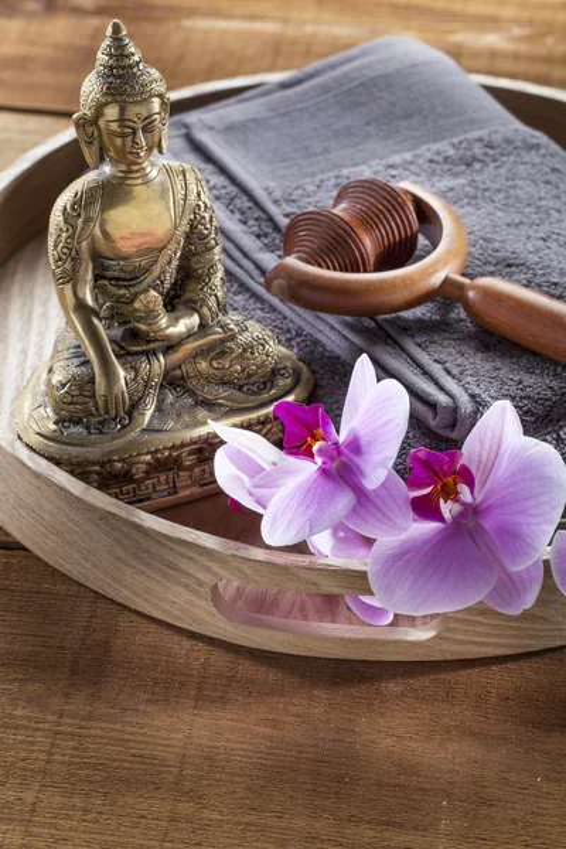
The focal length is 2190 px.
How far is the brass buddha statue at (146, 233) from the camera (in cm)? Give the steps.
Opposite edges: (91, 72), (276, 443)
Real span ≈ 19.6 cm
Span in the image = √((276 - 91)² + (443 - 72)²) = 415 px
Distance from the camera = focal length · real span / span in the image = 2190 · 19.6 / 415 = 103.4 cm
